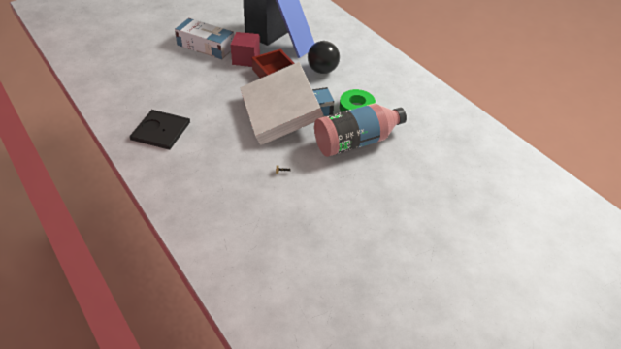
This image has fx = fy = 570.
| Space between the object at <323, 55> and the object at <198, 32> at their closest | 0.168m |
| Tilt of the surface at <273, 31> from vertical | 0° |
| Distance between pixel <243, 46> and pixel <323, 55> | 0.164m |
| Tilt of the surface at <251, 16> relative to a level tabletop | 90° |
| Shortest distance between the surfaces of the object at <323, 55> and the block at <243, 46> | 0.106m |
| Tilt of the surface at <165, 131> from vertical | 89° |
